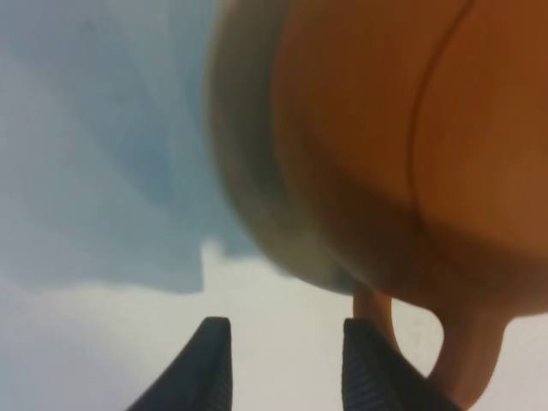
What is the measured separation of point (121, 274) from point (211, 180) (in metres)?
0.036

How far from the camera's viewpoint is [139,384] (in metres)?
0.156

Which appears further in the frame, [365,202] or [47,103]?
[47,103]

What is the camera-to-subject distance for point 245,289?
15.2 centimetres

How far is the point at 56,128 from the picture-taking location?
129 mm

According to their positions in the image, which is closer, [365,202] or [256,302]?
[365,202]

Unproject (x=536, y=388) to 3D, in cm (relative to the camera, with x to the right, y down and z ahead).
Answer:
(9.2, 6.5, 18.3)

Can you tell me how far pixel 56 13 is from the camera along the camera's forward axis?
0.397 feet

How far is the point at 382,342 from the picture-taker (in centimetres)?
9.9

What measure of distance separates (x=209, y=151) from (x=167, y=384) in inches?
2.70

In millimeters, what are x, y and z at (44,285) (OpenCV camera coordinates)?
(-61, 22, 141)

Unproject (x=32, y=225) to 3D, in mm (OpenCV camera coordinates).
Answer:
(-62, 6, 136)

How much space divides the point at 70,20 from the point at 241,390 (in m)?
0.114

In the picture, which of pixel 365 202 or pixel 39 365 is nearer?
pixel 365 202

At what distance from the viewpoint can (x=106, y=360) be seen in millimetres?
152

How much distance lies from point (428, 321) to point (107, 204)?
0.342 feet

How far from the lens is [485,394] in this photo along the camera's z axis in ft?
0.589

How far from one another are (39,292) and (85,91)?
56 mm

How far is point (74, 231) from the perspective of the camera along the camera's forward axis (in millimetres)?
138

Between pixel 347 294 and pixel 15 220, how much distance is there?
0.094 meters

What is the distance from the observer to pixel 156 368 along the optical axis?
0.509 ft
